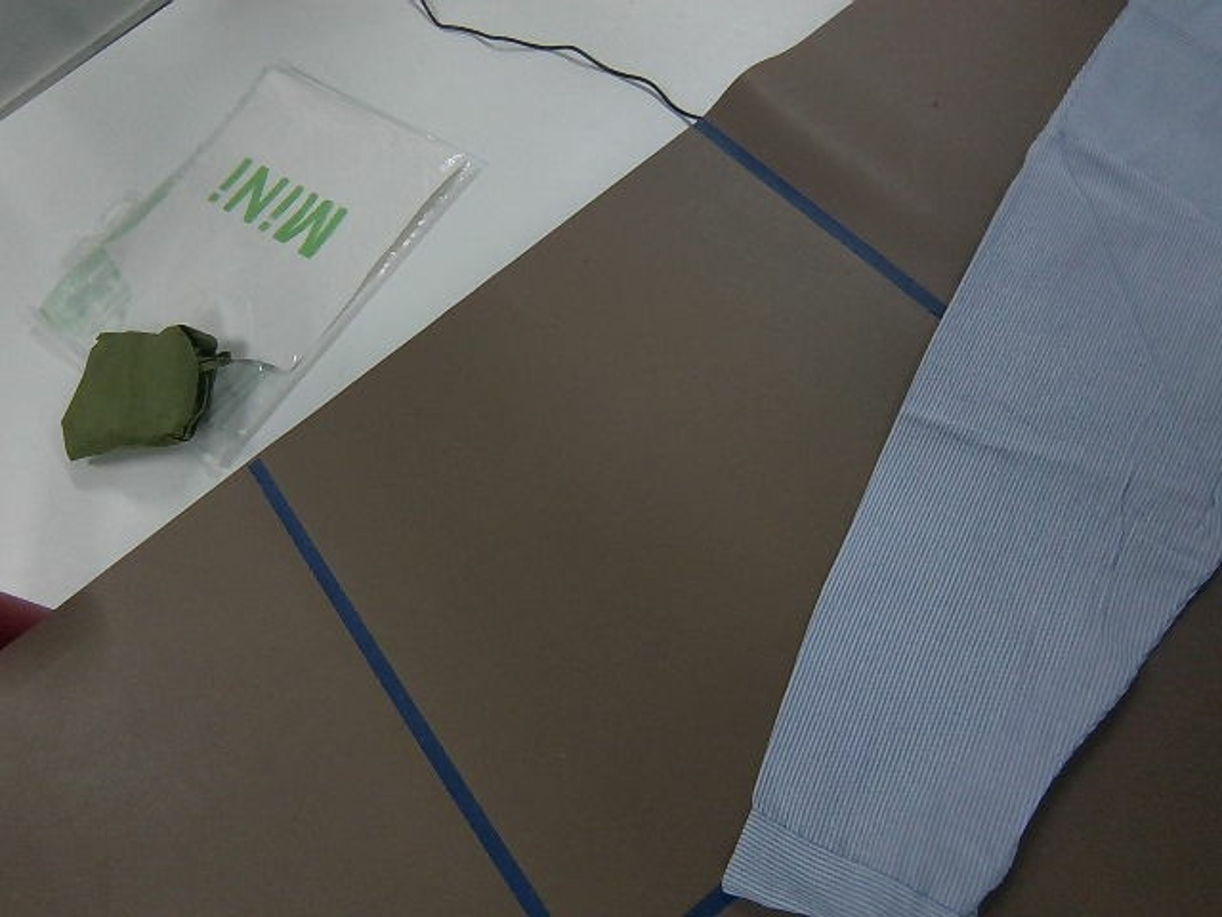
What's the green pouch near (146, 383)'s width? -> 12.2 centimetres, roughly.
